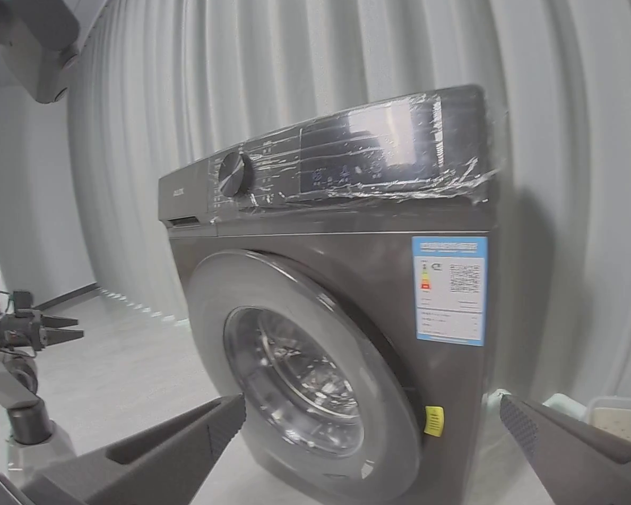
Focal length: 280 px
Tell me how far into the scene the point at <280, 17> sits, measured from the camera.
About 0.819 m from the camera.
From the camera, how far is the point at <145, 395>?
The point at <145, 395> sits about 1.149 m away.
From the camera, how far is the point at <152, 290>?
It's 2.015 m away.
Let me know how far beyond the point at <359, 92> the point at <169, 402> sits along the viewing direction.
Looks like 0.307 m.
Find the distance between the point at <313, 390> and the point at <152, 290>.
They're about 1.924 m apart.
